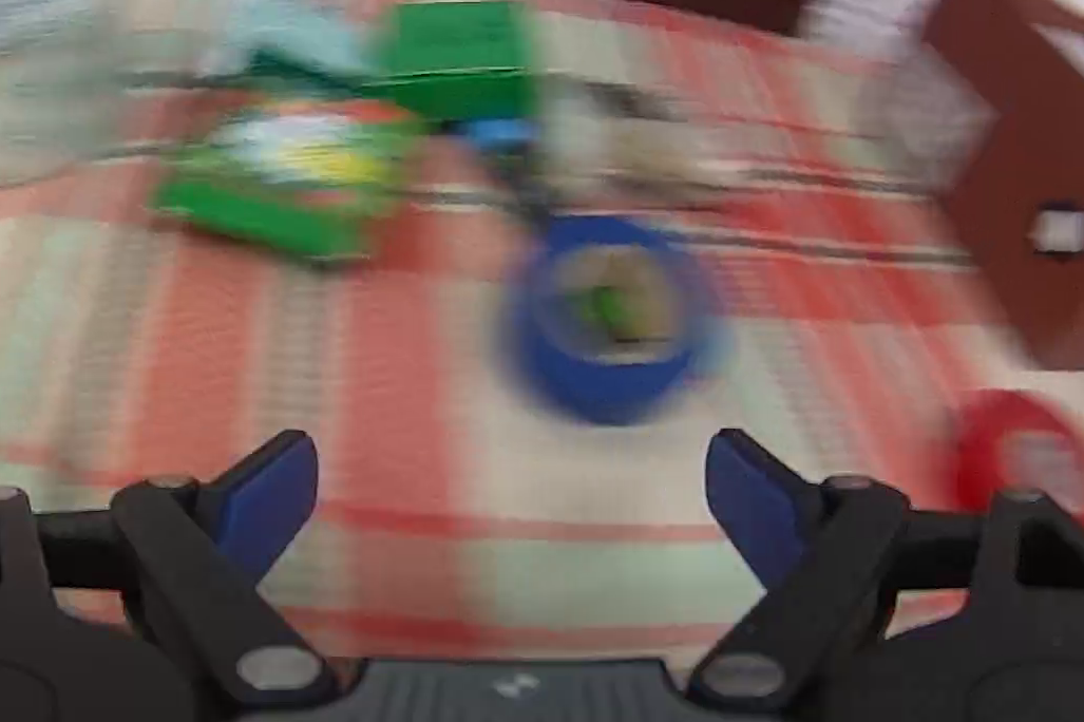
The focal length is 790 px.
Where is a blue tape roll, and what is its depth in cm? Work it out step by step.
Pixel: (604, 393)
Edge pixels: (522, 276), (699, 364)
Apparent span = √((699 - 522)² + (364 - 276)²) = 198 px
True span ≈ 5.1 cm
Distance from the camera = focal length × true span / apparent span = 790 × 5.1 / 198 = 20.3 cm
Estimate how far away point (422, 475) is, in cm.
17.2
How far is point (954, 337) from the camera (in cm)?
26.6
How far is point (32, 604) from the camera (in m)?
0.063
